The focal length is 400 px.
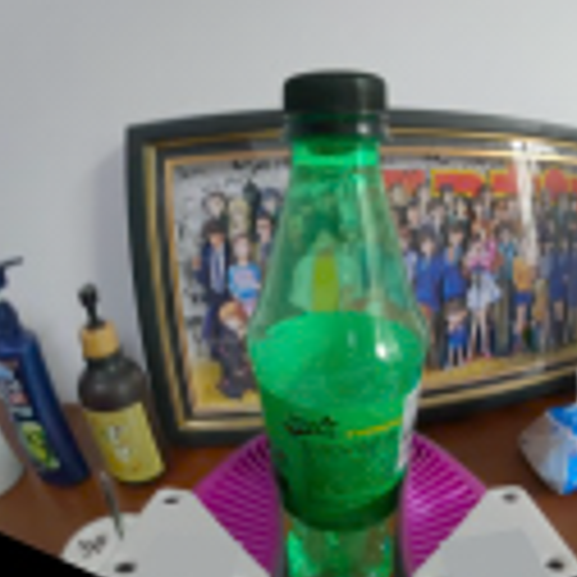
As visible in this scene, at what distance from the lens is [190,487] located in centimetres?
37.0

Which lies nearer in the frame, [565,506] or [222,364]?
[565,506]

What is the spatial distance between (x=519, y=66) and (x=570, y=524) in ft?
1.786

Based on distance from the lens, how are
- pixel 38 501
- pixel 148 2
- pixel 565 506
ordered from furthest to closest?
pixel 148 2 > pixel 38 501 > pixel 565 506

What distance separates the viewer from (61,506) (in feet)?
1.064

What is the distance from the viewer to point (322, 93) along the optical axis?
0.075m

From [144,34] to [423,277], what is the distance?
0.432 metres

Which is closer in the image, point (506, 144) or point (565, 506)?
point (565, 506)

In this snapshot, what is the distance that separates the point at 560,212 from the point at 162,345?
0.494 meters

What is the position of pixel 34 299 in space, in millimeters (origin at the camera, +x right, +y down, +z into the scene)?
(-353, 18, 469)

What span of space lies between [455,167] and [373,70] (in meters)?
0.148

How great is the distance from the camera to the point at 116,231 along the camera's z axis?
450 mm

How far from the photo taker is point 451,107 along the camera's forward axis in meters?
0.421

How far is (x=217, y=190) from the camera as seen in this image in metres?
0.401

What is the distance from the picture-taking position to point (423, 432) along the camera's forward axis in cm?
42.5

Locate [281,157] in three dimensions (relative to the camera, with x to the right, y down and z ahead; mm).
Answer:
(-9, -133, 396)

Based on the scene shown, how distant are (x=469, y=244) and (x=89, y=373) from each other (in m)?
0.415

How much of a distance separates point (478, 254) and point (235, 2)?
409 mm

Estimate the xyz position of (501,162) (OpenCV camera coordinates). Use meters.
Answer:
(0.241, -0.145, 0.397)

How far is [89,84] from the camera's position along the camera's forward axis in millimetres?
393

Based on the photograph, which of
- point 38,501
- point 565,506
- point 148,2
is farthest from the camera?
point 148,2

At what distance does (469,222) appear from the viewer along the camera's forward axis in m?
0.408

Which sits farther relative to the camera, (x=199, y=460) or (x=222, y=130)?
(x=199, y=460)
